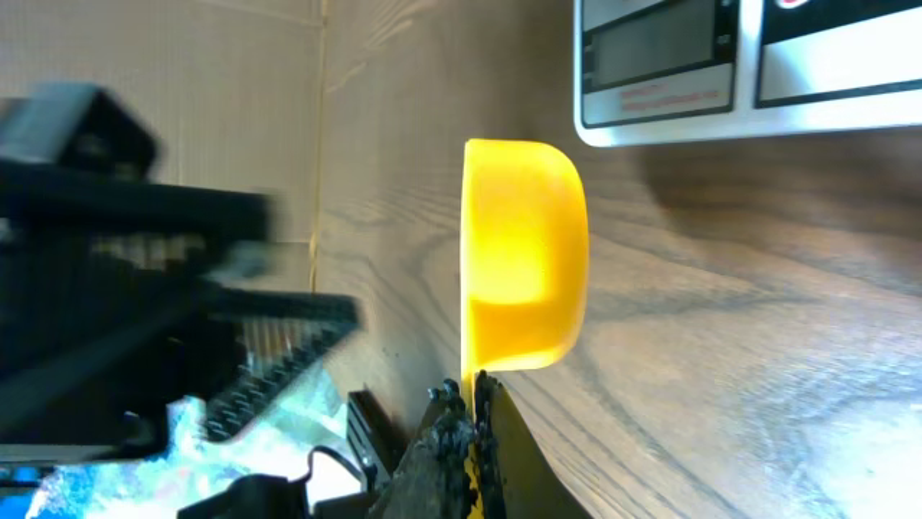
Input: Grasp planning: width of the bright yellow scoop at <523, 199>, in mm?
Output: Looks like 28 mm.
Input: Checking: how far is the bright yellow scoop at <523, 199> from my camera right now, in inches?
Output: Its depth is about 4.1 in.
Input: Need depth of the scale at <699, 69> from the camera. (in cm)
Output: It's about 14.5 cm away.
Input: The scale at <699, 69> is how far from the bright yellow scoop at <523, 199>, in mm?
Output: That's roughly 87 mm.
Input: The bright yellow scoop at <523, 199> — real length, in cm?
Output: It's 5.2 cm long.
